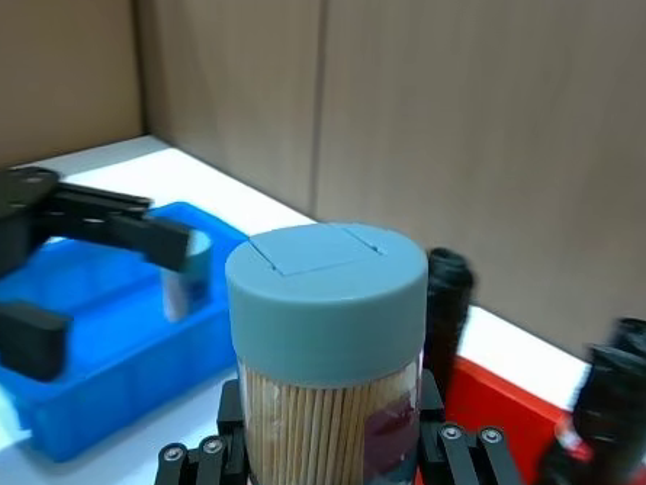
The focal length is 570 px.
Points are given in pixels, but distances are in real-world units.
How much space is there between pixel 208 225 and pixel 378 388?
1.547ft

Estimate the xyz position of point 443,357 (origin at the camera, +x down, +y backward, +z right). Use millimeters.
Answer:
(74, -373, 77)

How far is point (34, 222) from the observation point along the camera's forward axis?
0.689ft

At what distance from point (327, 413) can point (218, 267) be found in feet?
1.541

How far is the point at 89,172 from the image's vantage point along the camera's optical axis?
0.800 meters

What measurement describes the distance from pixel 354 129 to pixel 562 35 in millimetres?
245

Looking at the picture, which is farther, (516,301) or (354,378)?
(516,301)

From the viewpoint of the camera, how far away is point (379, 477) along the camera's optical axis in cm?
13.3

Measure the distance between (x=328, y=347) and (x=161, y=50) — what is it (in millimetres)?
823

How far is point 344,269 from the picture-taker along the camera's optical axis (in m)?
0.122

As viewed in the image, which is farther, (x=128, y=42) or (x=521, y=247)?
(x=128, y=42)

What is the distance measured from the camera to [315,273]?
0.121 metres

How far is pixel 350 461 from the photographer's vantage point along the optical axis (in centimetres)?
12.4

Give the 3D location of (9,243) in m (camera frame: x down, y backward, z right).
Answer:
(0.000, -0.195, -0.108)

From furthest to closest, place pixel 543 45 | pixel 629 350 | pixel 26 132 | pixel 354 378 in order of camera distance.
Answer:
1. pixel 26 132
2. pixel 543 45
3. pixel 629 350
4. pixel 354 378

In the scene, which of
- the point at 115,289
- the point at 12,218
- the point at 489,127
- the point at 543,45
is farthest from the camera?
the point at 115,289

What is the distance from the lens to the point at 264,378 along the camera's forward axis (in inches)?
4.71

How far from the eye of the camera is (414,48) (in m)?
0.552

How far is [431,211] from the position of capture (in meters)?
0.601

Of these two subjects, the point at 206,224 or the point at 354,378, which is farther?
the point at 206,224

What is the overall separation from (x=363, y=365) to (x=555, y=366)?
0.469 metres

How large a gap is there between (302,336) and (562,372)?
47.7 centimetres

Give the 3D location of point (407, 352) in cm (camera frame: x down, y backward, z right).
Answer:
(2.3, -12.4, 1.8)
